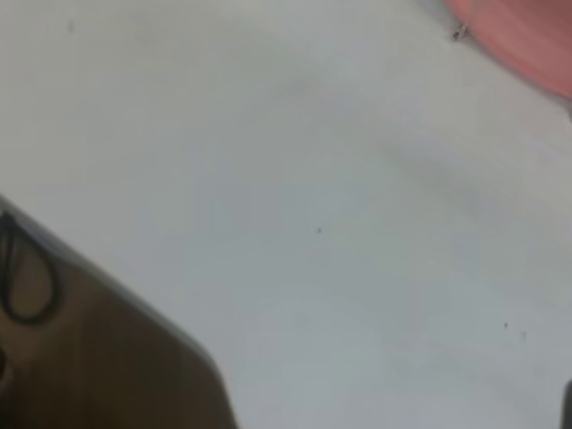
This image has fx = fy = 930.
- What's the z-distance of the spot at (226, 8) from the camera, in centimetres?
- 54.5 centimetres
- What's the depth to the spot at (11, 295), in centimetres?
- 137.2 centimetres
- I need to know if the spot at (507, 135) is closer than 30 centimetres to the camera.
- no
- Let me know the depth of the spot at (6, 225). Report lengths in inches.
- 56.0 inches
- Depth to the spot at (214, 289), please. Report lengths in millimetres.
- 459 millimetres
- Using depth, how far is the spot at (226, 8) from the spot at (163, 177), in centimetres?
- 11.9 centimetres
